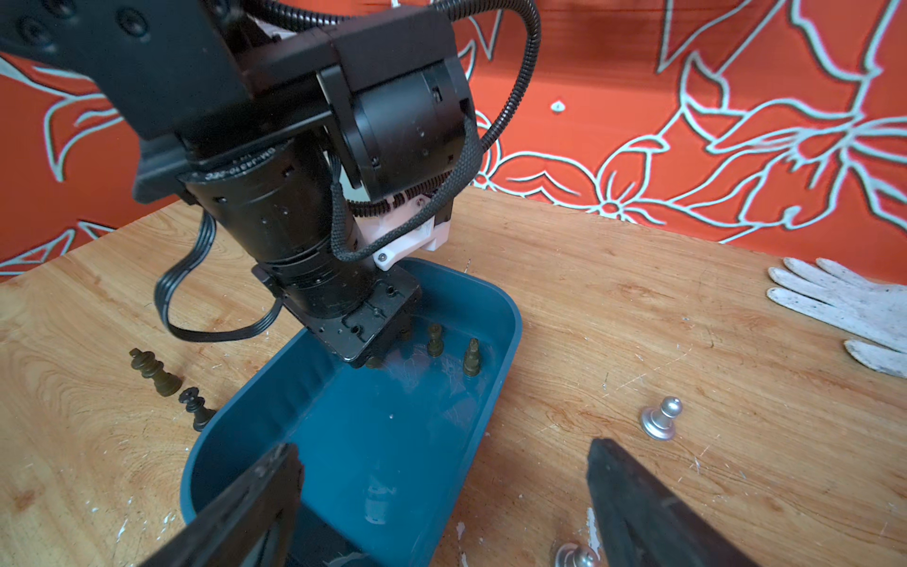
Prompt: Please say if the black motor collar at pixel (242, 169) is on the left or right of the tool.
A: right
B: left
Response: B: left

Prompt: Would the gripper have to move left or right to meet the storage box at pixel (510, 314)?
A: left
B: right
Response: B: right

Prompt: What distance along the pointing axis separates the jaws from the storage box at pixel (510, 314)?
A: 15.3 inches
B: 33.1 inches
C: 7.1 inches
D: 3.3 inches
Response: C: 7.1 inches

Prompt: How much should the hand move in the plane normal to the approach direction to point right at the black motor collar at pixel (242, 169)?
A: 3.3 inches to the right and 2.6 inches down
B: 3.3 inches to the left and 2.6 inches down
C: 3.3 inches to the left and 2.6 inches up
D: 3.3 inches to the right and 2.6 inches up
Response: C: 3.3 inches to the left and 2.6 inches up

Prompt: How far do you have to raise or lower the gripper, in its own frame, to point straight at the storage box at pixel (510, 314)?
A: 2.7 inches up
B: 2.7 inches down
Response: B: 2.7 inches down

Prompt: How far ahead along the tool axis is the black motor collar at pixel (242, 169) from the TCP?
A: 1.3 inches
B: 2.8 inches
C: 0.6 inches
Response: B: 2.8 inches

